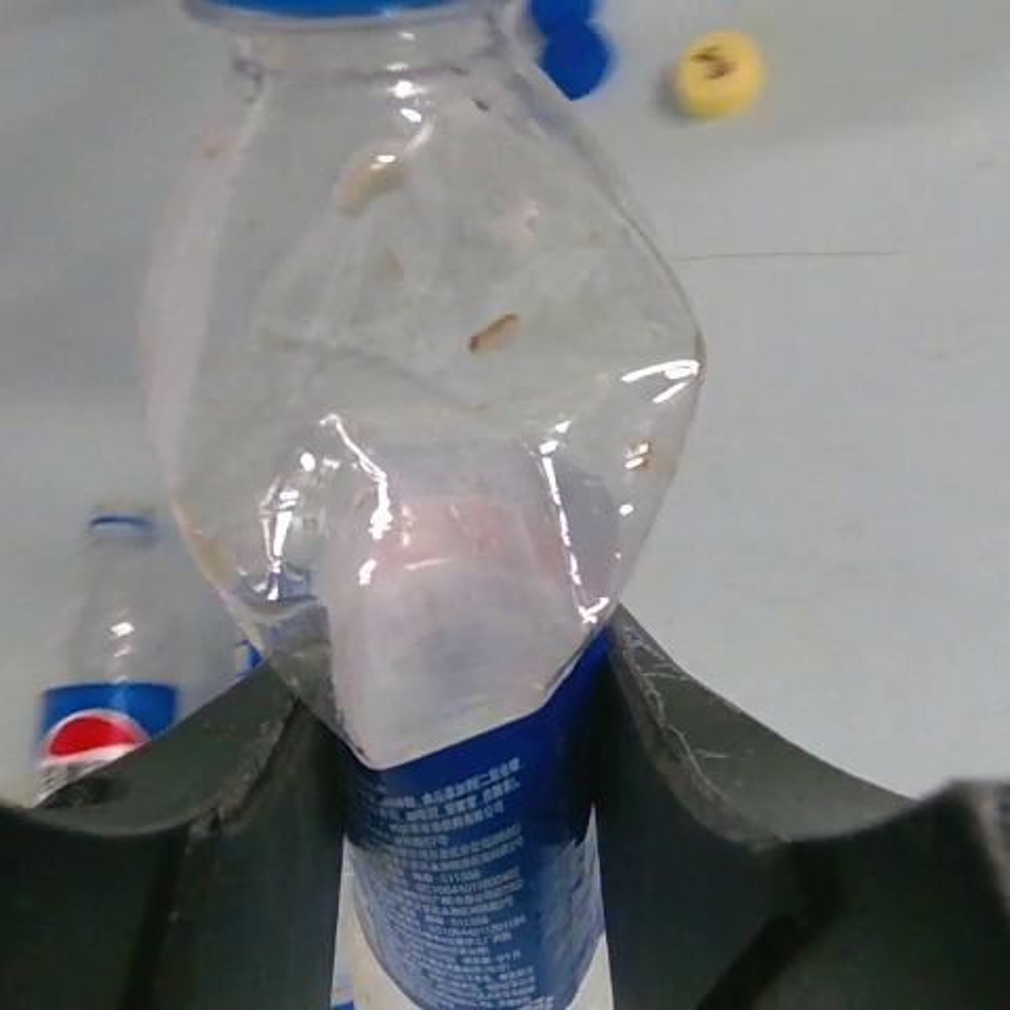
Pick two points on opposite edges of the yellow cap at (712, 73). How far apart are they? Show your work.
Real span ≈ 3.2 cm
Opposite edges: (674, 73), (762, 73)
Span in the image = 762 - 674 = 88 px
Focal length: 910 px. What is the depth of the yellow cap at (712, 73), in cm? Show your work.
Depth = focal length · real span / span in the image = 910 · 3.2 / 88 = 33.1 cm
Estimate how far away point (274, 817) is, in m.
0.08
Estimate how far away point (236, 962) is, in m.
0.07
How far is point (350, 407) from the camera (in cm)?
9.4
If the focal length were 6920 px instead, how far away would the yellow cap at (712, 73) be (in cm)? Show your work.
Depth = focal length · real span / span in the image = 6920 · 3.2 / 88 = 251.6 cm
